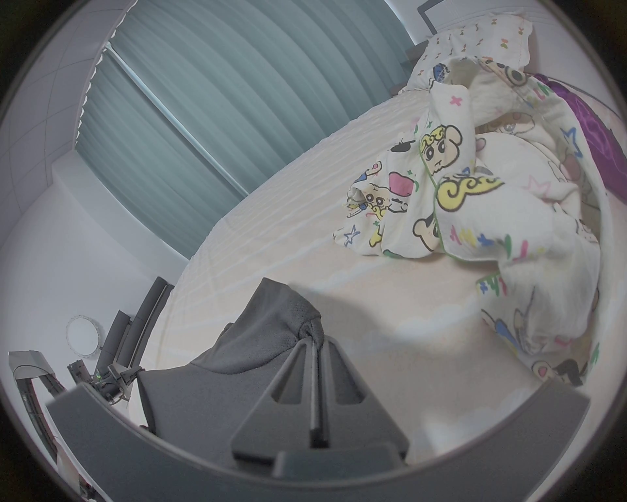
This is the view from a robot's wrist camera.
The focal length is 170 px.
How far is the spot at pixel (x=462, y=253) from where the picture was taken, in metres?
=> 0.074 metres
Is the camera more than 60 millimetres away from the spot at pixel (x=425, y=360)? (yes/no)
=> yes
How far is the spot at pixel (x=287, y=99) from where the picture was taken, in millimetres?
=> 942 millimetres
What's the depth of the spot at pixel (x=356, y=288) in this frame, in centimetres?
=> 16.6 centimetres
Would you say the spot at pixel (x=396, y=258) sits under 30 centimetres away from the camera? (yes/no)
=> yes
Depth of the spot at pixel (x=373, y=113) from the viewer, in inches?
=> 25.9 inches
